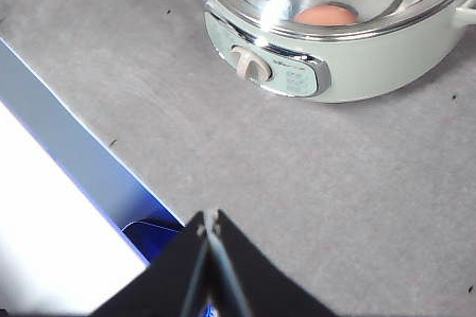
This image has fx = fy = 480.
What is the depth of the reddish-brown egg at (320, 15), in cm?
44.6
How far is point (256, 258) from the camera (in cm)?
10.1
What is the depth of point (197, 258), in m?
0.101
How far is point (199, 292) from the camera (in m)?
0.105
